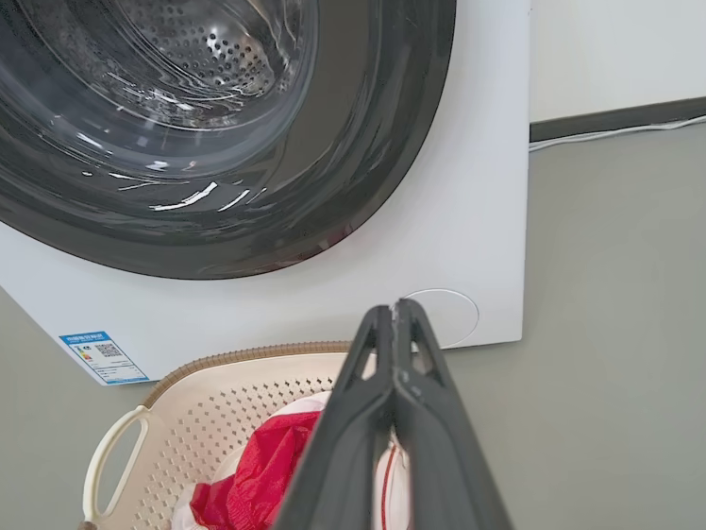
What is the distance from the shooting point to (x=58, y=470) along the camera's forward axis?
0.673m

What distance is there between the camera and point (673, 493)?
1.412 feet

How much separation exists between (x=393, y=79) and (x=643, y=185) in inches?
25.42

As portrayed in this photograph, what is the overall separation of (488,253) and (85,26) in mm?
425

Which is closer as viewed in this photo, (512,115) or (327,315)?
(512,115)

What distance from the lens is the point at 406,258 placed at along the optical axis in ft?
1.670

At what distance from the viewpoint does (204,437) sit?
0.559 metres

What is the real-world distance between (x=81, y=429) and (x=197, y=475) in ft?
0.821

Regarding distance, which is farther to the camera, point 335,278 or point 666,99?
point 666,99

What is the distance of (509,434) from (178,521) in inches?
14.91

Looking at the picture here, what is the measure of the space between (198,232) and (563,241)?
563 mm

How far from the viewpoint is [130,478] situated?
520 millimetres

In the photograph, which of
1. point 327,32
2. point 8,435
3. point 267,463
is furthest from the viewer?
point 8,435

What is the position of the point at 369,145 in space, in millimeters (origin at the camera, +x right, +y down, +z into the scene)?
(14, -99, 388)

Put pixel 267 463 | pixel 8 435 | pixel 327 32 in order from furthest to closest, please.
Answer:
pixel 8 435
pixel 267 463
pixel 327 32

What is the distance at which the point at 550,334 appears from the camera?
609 mm

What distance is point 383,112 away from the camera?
1.206 feet

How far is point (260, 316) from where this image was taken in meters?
0.580

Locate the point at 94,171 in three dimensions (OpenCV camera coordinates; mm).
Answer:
(-242, -88, 457)

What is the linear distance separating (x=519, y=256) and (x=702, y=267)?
341 millimetres

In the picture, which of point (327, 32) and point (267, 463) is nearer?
point (327, 32)

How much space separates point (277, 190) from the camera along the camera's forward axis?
431 millimetres

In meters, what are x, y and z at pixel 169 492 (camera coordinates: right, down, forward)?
(-0.211, 0.262, 0.544)
